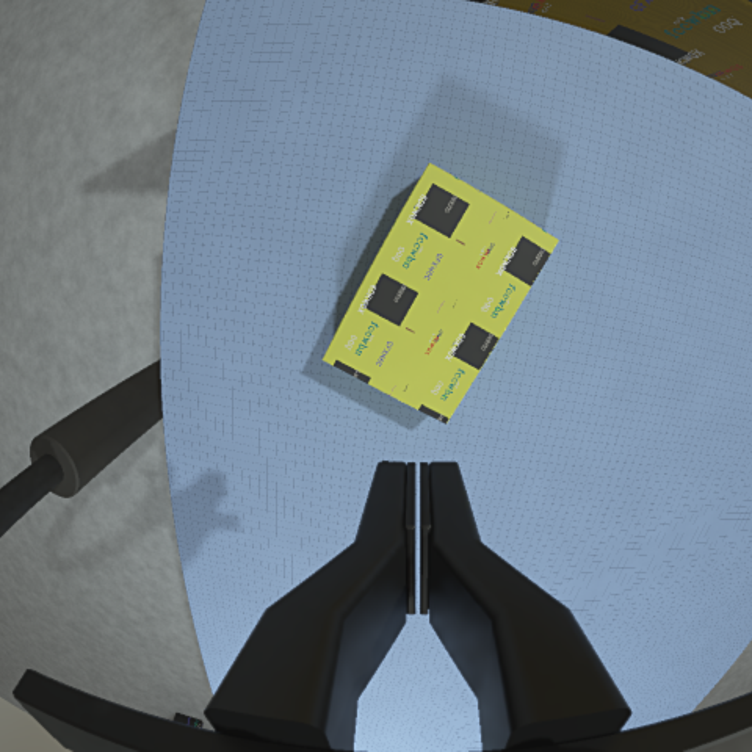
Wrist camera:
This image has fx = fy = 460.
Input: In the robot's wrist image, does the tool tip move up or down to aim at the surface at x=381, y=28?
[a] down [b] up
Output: [b] up
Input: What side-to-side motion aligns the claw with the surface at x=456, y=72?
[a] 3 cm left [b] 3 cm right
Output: [b] 3 cm right
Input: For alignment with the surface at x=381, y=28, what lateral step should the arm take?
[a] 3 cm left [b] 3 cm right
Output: [a] 3 cm left
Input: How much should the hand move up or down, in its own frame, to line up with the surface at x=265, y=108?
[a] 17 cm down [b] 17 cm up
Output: [b] 17 cm up
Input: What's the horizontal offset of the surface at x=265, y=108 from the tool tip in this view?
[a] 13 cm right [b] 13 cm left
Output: [b] 13 cm left
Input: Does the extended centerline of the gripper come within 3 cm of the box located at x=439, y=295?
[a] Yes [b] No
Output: [a] Yes
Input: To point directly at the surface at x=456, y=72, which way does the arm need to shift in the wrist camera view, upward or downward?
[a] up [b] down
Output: [a] up
